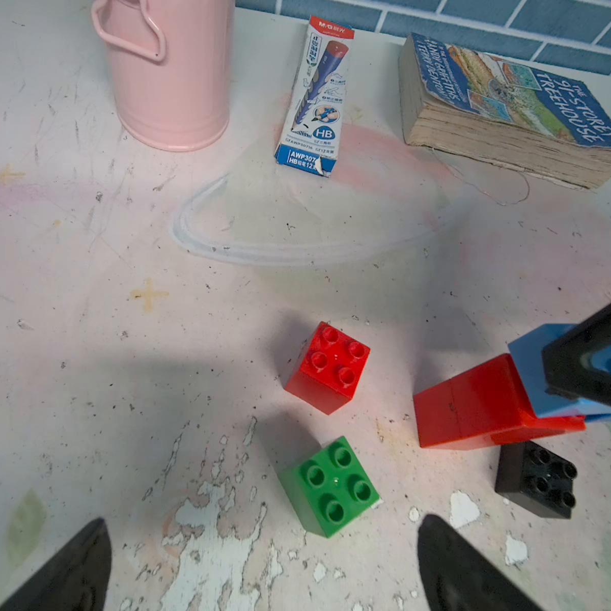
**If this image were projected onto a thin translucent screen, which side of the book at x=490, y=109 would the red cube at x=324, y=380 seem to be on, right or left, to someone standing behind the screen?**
right

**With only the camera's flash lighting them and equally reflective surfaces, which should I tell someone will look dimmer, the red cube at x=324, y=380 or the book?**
the book

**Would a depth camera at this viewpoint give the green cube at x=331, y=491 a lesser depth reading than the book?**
yes

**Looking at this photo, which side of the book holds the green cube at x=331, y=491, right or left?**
left

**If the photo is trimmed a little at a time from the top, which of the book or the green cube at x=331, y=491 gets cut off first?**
the book

